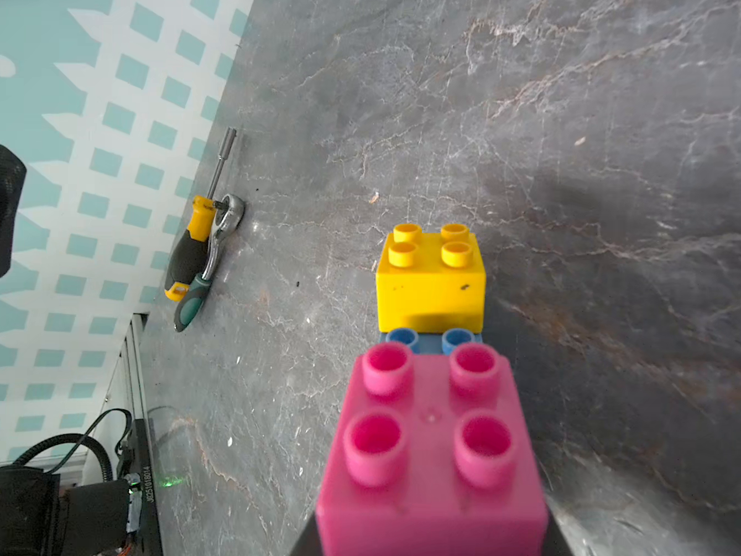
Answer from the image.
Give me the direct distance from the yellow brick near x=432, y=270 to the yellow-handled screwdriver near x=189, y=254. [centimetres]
about 37.3cm
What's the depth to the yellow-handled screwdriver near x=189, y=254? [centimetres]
about 38.9cm
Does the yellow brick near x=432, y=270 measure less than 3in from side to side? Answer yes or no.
yes
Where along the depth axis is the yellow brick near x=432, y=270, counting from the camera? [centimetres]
about 10.9cm
